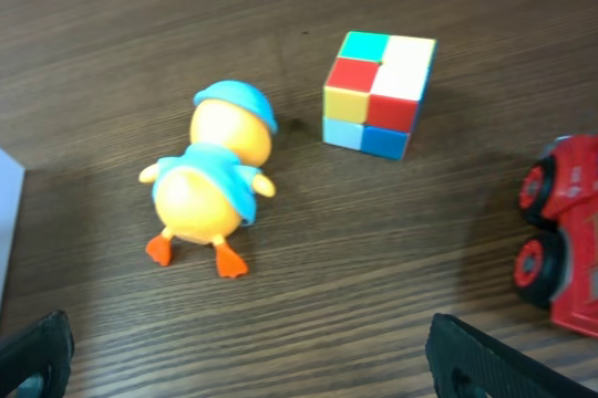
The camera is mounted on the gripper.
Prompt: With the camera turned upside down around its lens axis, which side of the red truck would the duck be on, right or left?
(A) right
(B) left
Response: (A) right

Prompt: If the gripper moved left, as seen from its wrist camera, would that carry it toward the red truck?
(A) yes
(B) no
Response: (B) no

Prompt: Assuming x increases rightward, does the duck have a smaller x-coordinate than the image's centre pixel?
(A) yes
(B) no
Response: (A) yes

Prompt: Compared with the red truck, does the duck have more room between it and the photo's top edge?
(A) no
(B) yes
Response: (A) no

